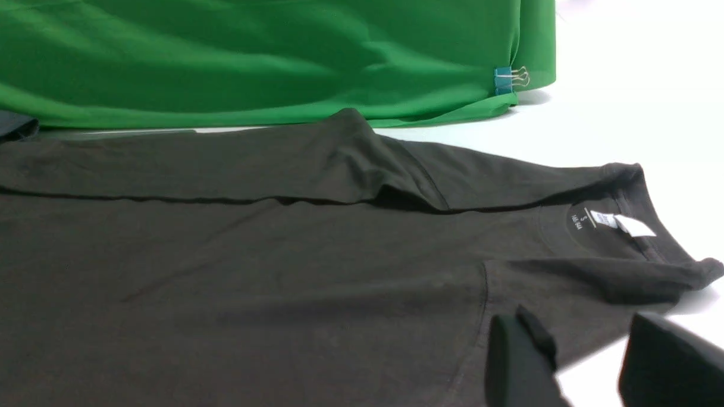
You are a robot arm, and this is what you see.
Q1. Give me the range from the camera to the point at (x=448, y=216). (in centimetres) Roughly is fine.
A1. I'd say 47 centimetres.

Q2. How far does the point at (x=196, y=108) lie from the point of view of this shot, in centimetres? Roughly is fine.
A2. That's 71 centimetres.

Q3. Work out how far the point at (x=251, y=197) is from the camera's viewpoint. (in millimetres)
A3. The depth is 530 millimetres.

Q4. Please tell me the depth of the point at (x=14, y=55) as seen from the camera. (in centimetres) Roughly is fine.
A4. It's 70 centimetres away.

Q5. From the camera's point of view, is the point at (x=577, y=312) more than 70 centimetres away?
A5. Nope

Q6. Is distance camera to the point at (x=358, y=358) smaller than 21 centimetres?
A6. Nope

